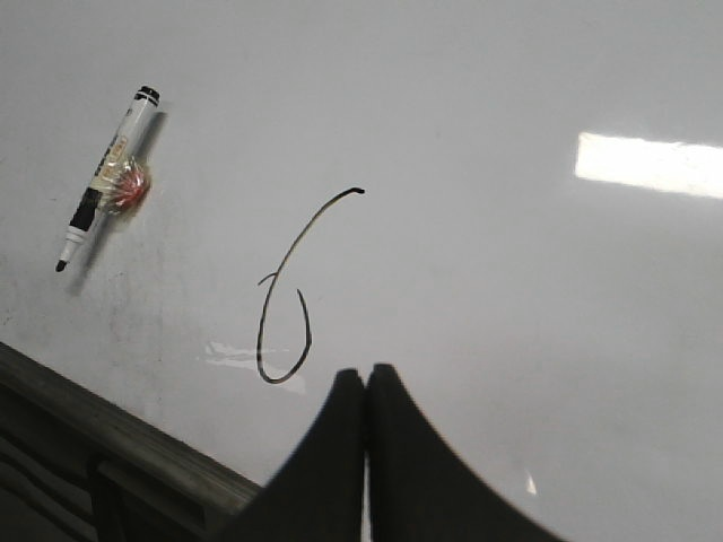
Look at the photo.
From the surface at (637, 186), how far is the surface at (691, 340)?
7.2 cm.
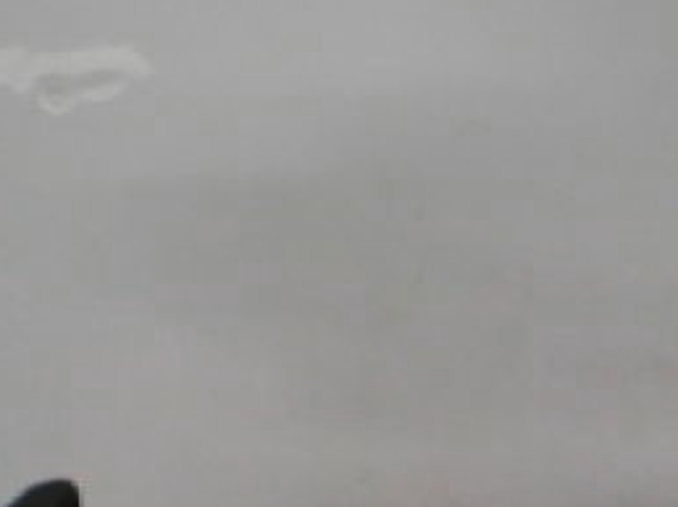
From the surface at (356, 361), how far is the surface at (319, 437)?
1.6 cm.
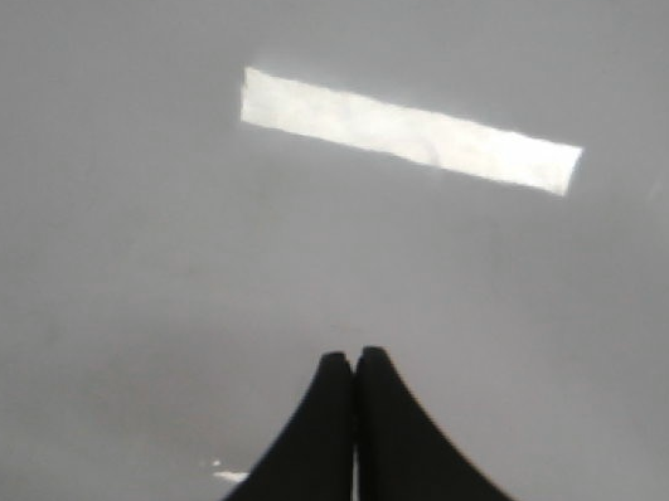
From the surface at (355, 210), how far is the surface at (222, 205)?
4.5 cm.
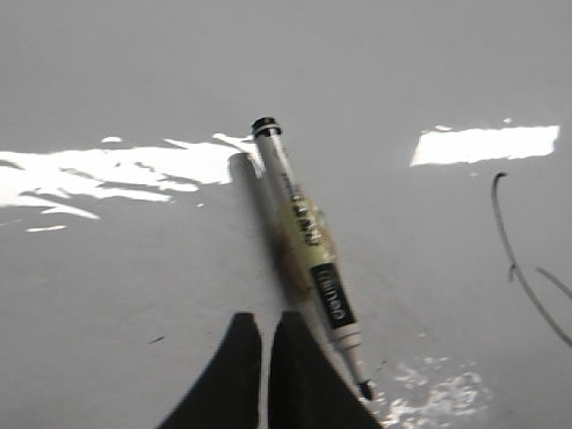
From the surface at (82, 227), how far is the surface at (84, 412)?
7.4 cm.
